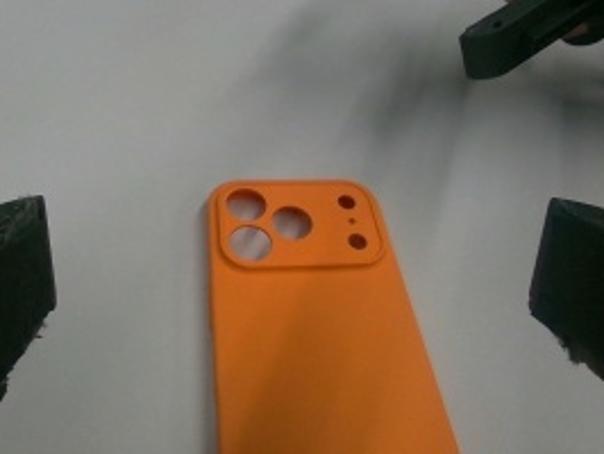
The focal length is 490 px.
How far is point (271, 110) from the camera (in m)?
0.27
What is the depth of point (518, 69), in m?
0.32
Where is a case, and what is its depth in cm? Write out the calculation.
Pixel: (312, 318)
Edges: (212, 321), (414, 314)
Span in pixels = √((414 − 212)² + (321 − 314)²) = 202 px
Real span ≈ 7.4 cm
Distance = focal length × real span / span in pixels = 490 × 7.4 / 202 = 18.0 cm
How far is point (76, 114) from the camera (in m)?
0.25
